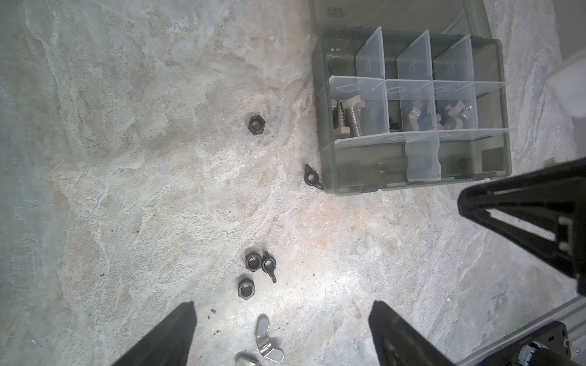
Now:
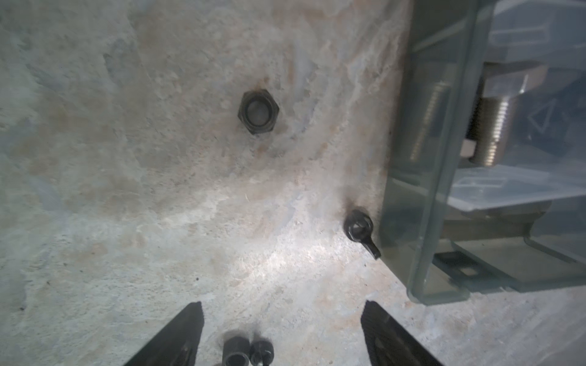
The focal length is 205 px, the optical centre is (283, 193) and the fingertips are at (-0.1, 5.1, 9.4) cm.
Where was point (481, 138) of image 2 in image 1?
[351, 125]
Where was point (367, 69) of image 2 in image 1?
[300, 107]
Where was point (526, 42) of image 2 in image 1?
[352, 90]
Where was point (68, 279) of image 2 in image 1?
[164, 212]
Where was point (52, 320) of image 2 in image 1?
[151, 239]
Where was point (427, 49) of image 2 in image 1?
[319, 95]
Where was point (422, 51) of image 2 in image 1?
[318, 97]
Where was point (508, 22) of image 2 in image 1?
[339, 83]
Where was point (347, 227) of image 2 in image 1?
[306, 178]
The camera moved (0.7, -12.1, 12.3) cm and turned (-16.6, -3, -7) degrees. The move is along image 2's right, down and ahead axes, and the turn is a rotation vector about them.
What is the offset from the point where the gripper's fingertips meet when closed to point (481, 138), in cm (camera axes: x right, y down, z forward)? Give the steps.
In image 1: (351, 125)
Lens distortion: small
With the camera's turn undone = (351, 125) rotated by (16.6, 3, 7) degrees = (388, 59)
Shift in x = 388 - 481 = -93 px
Pixels from centre = 388 - 283 = 105 px
Depth = (focal length × move right - pixels from centre × move ahead) / shift = (205 × 0.7 - 105 × 12.3) / (-93) = (143.5 - 1291.5) / (-93) = -1148 / (-93) = 12.3 cm
Right of the camera ≈ 11.9 cm
Down from the camera ≈ -3.1 cm
From the fingertips = (right, down, depth) - fingertips = (11.9, -3.1, 12.3) - (-0.1, 5.1, 9.4) = (12.0, -8.2, 2.9) cm
Is that point where the fingertips would close? no
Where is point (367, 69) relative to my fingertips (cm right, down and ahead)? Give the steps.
In image 1: (300, 107)
Lens distortion: small, but non-square pixels can throw off triangulation
Estimated depth ≈ 12.5 cm
Right of the camera ≈ 5.1 cm
Down from the camera ≈ -7.1 cm
From the fingertips = (right, down, depth) - fingertips = (5.1, -7.1, 12.5) - (-0.1, 5.1, 9.4) = (5.2, -12.2, 3.1) cm
Is that point where the fingertips would close? no
